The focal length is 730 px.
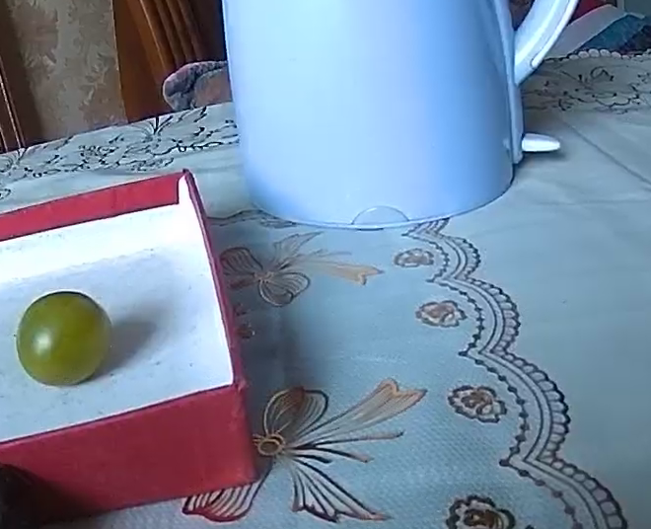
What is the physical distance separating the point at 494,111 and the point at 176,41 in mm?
933

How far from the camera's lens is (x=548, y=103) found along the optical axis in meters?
0.54

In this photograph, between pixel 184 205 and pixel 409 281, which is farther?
pixel 184 205

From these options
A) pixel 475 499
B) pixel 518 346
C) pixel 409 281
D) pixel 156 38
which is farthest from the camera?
pixel 156 38

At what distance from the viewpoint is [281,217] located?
1.249ft

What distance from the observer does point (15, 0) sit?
109.9 centimetres

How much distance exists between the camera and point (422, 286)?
0.974ft

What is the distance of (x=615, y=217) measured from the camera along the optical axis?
34.4 cm

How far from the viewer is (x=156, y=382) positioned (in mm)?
251

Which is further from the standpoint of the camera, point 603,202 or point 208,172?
point 208,172

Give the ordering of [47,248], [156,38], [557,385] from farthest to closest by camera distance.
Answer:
[156,38], [47,248], [557,385]

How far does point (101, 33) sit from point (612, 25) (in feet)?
4.10

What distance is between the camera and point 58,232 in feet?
1.14

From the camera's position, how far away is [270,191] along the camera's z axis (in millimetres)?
382

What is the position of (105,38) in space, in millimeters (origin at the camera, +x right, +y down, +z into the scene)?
(-380, -418, 1248)

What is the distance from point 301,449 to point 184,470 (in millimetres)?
37

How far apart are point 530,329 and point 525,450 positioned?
0.07 metres

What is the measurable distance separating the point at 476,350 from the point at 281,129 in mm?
166

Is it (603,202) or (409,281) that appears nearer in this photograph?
(409,281)

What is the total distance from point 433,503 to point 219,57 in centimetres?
116.5

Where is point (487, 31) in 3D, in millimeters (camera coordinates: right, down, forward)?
(84, -120, 357)

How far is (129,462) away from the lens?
7.40 inches

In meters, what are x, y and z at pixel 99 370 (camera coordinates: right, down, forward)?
(-0.084, 0.038, 0.261)
